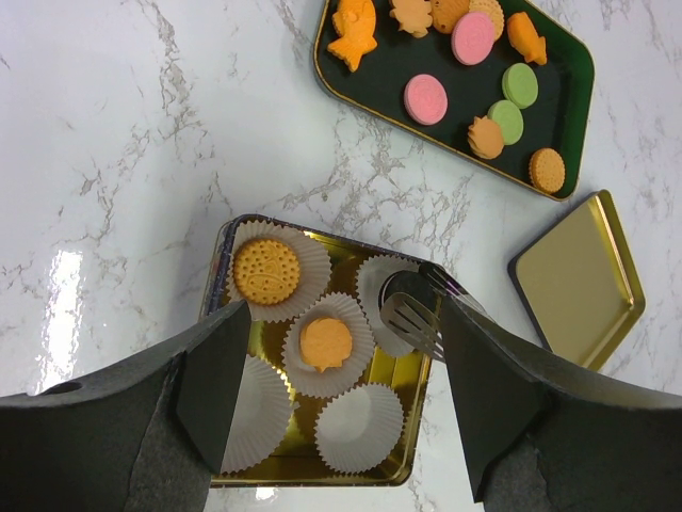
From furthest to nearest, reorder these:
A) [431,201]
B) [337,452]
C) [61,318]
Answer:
[431,201], [337,452], [61,318]

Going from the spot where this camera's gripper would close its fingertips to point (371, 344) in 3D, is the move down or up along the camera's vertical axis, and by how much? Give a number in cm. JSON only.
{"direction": "down", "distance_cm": 4.7}

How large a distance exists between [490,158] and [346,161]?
5.70 inches

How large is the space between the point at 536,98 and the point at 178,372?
18.62 inches

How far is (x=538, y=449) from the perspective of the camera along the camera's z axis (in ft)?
0.24

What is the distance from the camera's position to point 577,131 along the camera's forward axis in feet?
1.50

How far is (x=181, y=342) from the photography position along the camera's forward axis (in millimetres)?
102

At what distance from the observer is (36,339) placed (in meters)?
0.26

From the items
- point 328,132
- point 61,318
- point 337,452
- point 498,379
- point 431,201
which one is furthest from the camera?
point 431,201

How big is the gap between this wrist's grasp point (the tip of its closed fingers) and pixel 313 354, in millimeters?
175

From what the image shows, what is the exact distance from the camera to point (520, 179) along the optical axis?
0.43 m

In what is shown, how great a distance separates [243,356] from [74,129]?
0.22 m

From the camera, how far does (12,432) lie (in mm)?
46

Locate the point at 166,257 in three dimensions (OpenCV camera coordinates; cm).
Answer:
(-12.5, 0.0, 28.8)

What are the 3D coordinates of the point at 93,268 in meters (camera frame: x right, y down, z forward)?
(-0.165, 0.007, 0.269)

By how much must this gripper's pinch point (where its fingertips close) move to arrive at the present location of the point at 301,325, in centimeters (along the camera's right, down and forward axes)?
(-3.2, 3.1, 15.6)

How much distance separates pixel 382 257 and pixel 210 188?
0.14m

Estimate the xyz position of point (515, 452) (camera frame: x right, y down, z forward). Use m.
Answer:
(0.034, 0.039, 0.083)

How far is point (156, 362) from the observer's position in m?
0.09

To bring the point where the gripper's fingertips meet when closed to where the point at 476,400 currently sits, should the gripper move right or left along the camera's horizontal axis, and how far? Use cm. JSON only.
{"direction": "right", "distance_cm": 3.5}

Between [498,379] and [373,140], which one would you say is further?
[373,140]

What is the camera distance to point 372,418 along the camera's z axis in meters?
0.33

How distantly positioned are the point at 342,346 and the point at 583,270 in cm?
32.8

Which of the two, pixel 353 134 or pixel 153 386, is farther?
pixel 353 134

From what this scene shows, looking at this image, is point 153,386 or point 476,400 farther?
point 476,400

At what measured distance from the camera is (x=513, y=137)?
418 millimetres

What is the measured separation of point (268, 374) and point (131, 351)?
92 mm
